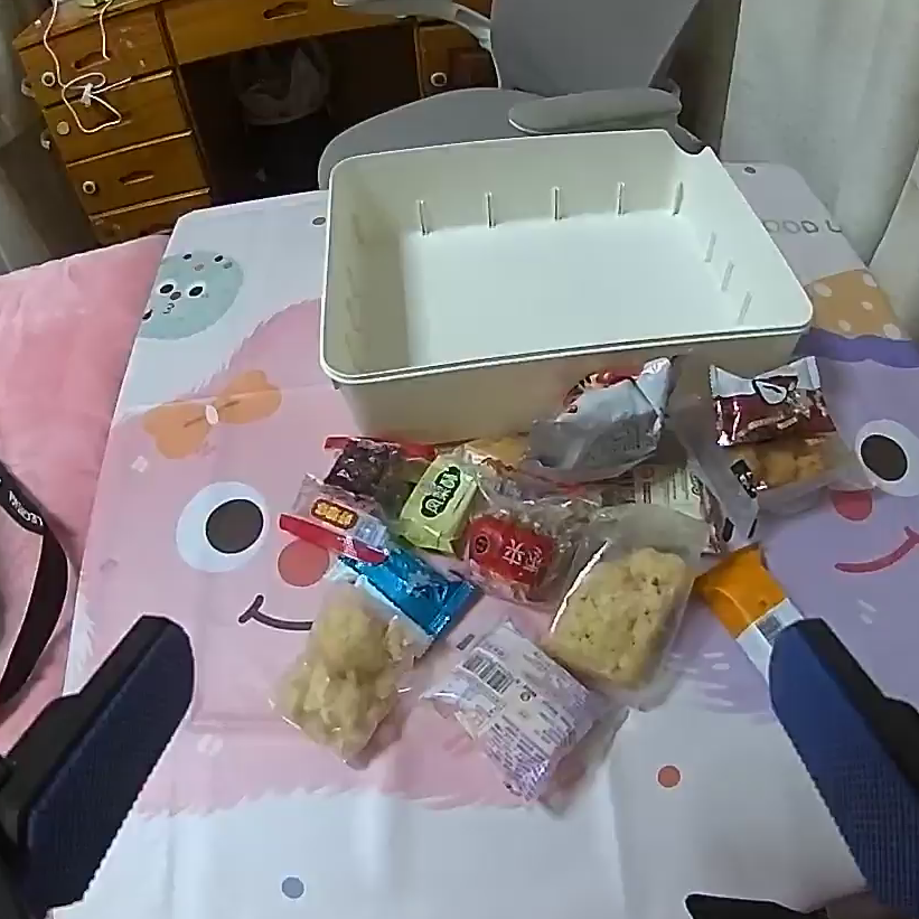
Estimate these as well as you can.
Suppose the image is mirrored top-to-bottom; is the red cookie pack then positioned lower in it than the orange-and-white bar?
A: yes
B: no
-> A
To drag the red cookie pack toward the middle of the image, which side of it do you hold, left or right?
A: left
B: right
-> A
